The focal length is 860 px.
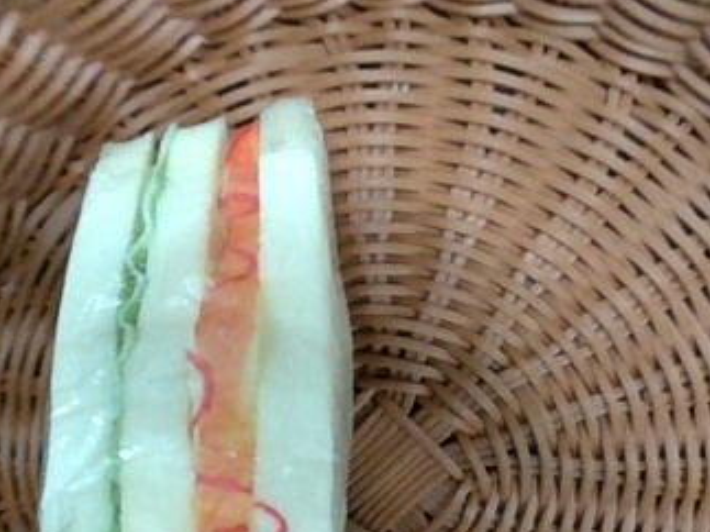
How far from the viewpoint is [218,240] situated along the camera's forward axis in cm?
14.9

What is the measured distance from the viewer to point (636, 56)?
0.20 meters

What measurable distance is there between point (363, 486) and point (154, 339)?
100 mm

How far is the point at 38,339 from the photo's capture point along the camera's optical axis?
21.6 centimetres

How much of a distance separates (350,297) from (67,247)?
73mm

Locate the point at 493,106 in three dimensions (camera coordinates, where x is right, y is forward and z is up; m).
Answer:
(0.031, 0.209, 0.036)

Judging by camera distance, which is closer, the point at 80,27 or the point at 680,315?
the point at 80,27

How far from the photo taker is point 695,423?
0.21m

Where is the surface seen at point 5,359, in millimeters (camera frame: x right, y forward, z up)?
(-93, 218, -24)

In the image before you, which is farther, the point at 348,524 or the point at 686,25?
the point at 348,524

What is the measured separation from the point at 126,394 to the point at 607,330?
12.5cm

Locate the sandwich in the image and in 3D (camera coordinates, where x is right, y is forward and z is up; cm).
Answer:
(205, 502), at (-2.2, 12.4, -3.5)

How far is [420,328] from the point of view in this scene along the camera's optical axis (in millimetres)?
213

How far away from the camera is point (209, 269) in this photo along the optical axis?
0.476ft

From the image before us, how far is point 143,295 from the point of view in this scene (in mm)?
142

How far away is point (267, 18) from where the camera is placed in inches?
8.08

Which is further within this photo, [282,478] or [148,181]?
[148,181]

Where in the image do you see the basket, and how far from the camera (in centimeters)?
[651,282], 20.9 centimeters

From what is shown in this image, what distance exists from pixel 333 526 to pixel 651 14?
127 mm
